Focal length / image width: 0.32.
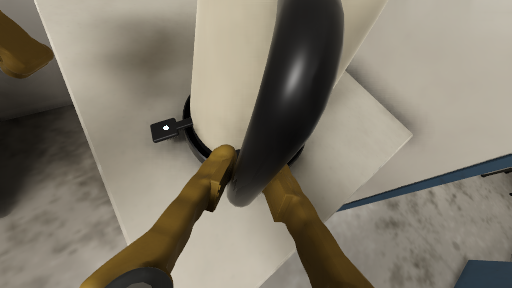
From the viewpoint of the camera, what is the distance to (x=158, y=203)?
20.0cm

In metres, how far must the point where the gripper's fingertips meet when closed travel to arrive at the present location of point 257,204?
0.108

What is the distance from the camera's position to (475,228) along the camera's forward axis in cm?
144.7

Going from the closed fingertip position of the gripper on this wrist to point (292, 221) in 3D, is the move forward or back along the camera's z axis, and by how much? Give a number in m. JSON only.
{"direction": "back", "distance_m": 0.038}

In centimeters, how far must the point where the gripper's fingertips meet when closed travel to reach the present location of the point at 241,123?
4.2

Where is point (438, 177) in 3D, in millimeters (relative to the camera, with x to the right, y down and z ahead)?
(394, 72, 388)

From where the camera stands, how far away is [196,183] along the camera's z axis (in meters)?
0.089

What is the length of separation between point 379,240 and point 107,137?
1551 mm

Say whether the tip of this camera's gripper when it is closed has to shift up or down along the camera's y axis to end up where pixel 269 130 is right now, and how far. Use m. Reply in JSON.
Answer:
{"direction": "up", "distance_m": 0.022}

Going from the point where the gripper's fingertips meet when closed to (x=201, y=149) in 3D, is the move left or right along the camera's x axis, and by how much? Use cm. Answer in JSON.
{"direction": "left", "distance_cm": 6.2}

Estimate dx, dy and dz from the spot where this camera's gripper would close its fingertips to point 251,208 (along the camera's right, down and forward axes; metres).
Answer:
(0.000, 0.062, 0.087)

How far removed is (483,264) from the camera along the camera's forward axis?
1.184 metres

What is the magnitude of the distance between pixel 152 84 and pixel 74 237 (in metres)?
1.042

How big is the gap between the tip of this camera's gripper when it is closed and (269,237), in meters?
0.121

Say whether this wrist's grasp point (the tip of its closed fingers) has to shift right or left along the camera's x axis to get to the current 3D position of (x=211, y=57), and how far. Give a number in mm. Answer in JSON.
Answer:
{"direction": "left", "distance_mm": 26}

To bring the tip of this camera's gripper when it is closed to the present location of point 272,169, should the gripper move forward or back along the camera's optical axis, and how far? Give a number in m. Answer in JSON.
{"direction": "back", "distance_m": 0.057}

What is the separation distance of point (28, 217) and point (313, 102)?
4.533 feet

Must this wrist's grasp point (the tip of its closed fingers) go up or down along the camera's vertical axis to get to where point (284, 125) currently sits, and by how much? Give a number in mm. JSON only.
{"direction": "up", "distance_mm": 23}

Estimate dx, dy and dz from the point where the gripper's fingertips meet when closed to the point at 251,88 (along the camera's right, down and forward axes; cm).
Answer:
(0.3, -5.7, -0.7)

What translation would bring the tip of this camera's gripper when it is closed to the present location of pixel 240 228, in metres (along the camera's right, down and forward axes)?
(-0.012, 0.080, 0.073)
